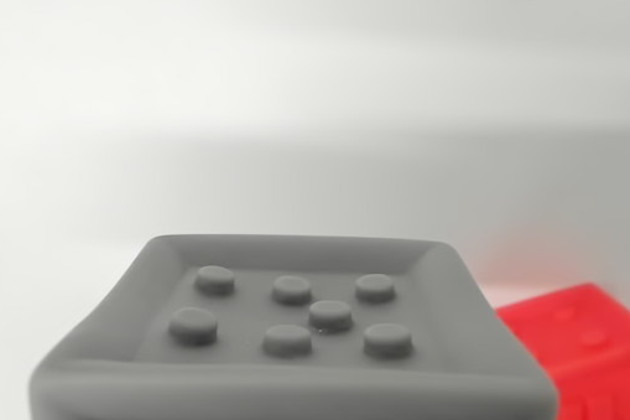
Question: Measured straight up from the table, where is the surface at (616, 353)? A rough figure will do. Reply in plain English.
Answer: It's 5 cm up.

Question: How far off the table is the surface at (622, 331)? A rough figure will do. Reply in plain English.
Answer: Its height is 4 cm.

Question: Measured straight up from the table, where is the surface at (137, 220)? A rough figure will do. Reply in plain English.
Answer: It's 0 cm up.

